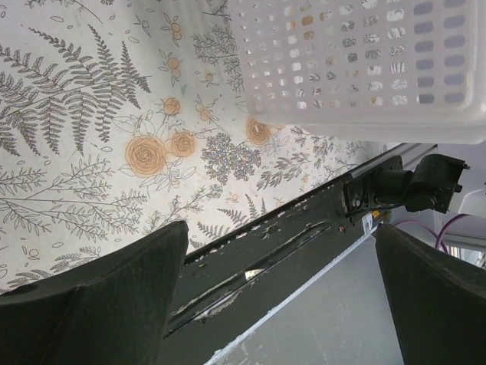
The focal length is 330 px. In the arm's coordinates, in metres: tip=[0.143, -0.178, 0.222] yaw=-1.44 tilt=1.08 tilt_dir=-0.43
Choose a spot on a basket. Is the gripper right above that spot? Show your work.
Basket: pixel (389, 69)
Where the gripper would land: (118, 199)
Error right in the image ≈ 0.076 m
Error up in the image ≈ 0.086 m
Image right, in the arm's axes = (cos(yaw), sin(yaw)) = (cos(-1.44), sin(-1.44)) = (0.130, -0.991)
Image up, in the arm's axes = (-sin(yaw), cos(yaw)) = (0.991, 0.130)
Move = error right * image right + error up * image up = 0.076 * (0.130, -0.991) + 0.086 * (0.991, 0.130) = (0.095, -0.064) m
Goal = tip + move = (0.143, -0.178) + (0.095, -0.064) = (0.238, -0.242) m
Length of the move = sqrt(0.095^2 + (-0.064)^2) = 0.115 m
Lined up (within 0.02 m)? 0.115 >= 0.02, so no
